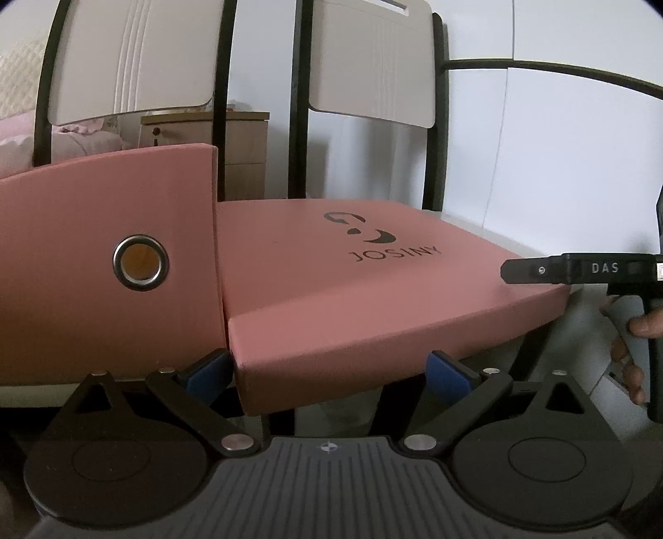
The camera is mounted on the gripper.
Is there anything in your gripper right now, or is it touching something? My jaws are open with nothing held between them, though they're close to the pink pieces and I can't tell whether they touch them.
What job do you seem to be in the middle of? It looks like I'm handling a pink box and its other part, perhaps to open or close it, alongside a second hand-held gripper.
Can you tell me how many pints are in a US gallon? There are eight pints in a US gallon.
Am I right that the spot at pixel (383,325) is closer to the camera than the round metal eyelet @ (141,262), or not? (Y/N) N
At what distance from the camera does the flat pink box lid @ (373,286) appear? A rough figure will do. 19 cm
Ranking the taller pink box @ (104,270) and the spot at pixel (503,294) by distance from the camera, which comes out farther? the spot at pixel (503,294)
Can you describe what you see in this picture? I see two pink box-like pieces resting on chairs with dark frames and pale backs, with my dark gripper in front, a hand holding another black gripper on the right, and a bed and wooden cabinet behind.
